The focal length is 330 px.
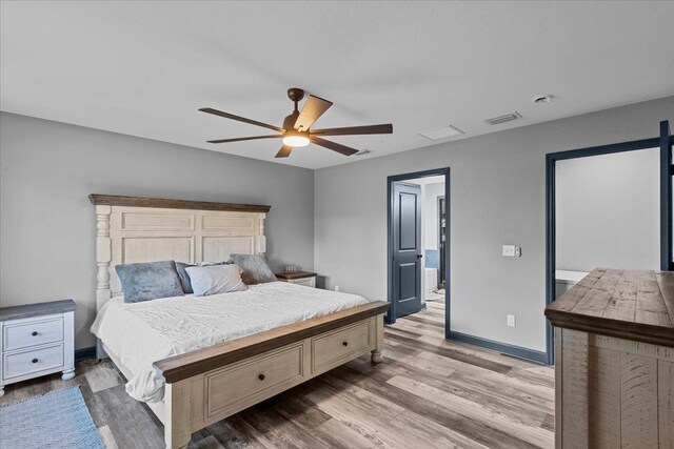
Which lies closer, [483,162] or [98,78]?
[98,78]

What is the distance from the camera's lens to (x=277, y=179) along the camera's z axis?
5363 mm

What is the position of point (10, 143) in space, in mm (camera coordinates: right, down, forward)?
(-3126, -775, 3137)

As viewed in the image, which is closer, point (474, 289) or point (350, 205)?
point (474, 289)

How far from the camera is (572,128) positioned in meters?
3.23

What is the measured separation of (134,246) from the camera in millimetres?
3754

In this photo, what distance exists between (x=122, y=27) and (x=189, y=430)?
2.39 meters

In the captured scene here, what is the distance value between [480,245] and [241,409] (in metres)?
3.05

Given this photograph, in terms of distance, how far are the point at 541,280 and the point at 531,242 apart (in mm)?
404

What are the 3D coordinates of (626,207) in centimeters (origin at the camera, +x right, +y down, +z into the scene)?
(356, -21, 404)

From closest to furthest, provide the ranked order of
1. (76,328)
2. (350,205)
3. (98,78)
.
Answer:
(98,78) < (76,328) < (350,205)

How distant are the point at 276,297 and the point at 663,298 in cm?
307

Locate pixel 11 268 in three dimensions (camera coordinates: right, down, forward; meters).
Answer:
(-3.10, 0.42, 3.12)

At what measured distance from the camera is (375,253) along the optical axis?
5.04 metres

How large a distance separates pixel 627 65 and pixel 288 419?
3.44m

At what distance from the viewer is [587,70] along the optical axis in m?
2.30

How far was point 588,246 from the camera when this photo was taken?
432 cm

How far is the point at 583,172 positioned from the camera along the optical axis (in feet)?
14.2

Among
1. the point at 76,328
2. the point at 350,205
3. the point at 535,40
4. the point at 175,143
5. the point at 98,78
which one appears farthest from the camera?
the point at 350,205

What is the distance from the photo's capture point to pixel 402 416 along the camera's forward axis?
244 centimetres

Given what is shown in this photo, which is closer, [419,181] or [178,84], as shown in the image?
[178,84]

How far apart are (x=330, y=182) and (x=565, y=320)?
16.4 ft

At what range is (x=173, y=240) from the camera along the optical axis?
4.07m
